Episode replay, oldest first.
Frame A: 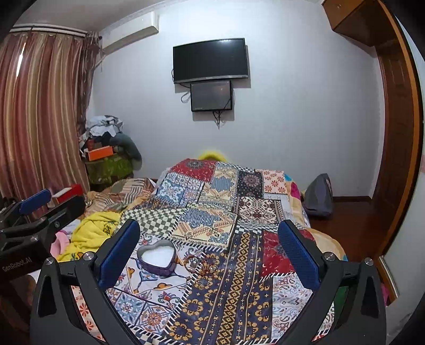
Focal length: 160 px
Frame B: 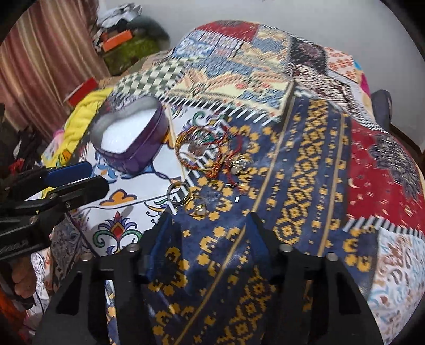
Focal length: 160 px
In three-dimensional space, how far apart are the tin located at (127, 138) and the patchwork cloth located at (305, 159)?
Approximately 19.3 centimeters
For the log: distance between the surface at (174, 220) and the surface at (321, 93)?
Approximately 45.5 centimeters
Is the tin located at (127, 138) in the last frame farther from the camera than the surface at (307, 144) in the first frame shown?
No
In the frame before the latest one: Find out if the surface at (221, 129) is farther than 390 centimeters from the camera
No
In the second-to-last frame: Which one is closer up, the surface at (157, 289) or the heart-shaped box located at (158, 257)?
The surface at (157, 289)
